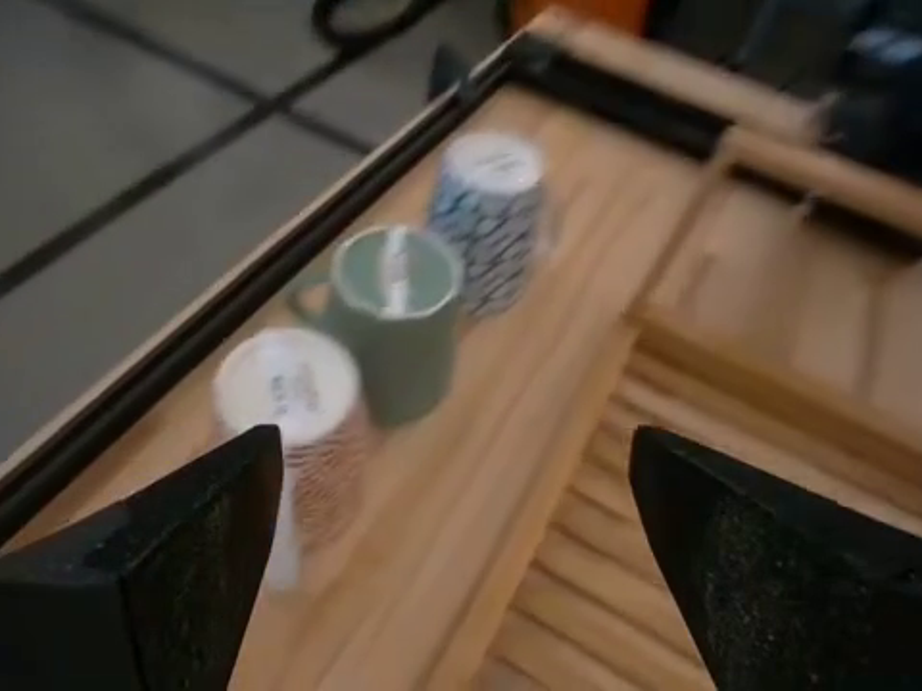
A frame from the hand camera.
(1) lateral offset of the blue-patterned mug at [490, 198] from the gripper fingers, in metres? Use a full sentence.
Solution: Measured left/right from the fingertips, the blue-patterned mug at [490, 198] sits 0.038 metres right.
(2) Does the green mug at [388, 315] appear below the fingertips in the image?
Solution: No.
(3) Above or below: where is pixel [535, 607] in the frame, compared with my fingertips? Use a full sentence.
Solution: Pixel [535, 607] appears below the fingertips in the frame.
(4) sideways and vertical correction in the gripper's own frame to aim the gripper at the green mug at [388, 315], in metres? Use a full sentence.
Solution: In the gripper frame, pointing the fingers straight at the green mug at [388, 315] calls for a shift of 0.023 metres left and 0.039 metres down.
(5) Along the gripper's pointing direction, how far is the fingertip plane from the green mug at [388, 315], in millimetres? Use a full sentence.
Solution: The forward distance from the fingertips along the tool axis to the green mug at [388, 315] is 220 millimetres.
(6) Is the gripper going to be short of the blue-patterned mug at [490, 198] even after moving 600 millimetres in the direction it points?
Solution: no
